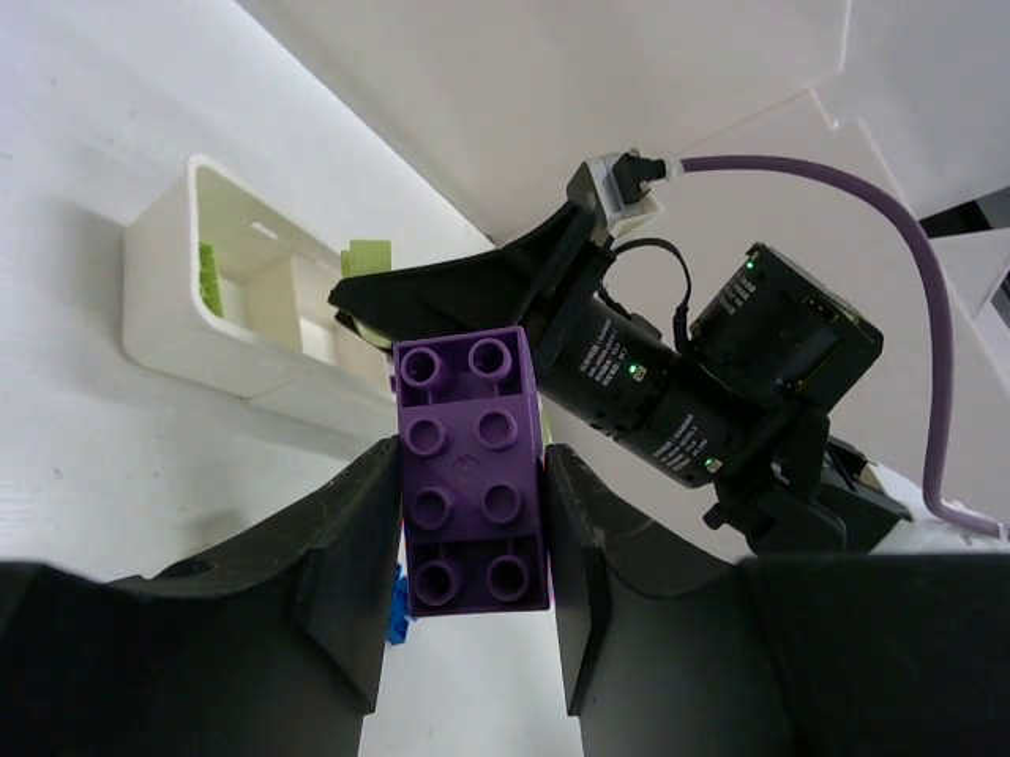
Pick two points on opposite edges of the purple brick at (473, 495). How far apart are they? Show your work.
Actual span ~ 6.2 cm
Edge pixels: (464, 334), (480, 610)
Span in the image = sqrt((480 - 464)**2 + (610 - 334)**2) = 276 px
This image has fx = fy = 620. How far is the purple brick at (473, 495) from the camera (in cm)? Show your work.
Depth = focal length * actual span / span in the image = 620 * 6.2 / 276 = 13.9 cm
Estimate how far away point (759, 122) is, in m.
0.886
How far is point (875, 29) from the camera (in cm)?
84.4
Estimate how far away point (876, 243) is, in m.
0.801
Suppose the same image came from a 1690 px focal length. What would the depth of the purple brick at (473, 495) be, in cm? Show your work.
Depth = focal length * actual span / span in the image = 1690 * 6.2 / 276 = 38.0 cm
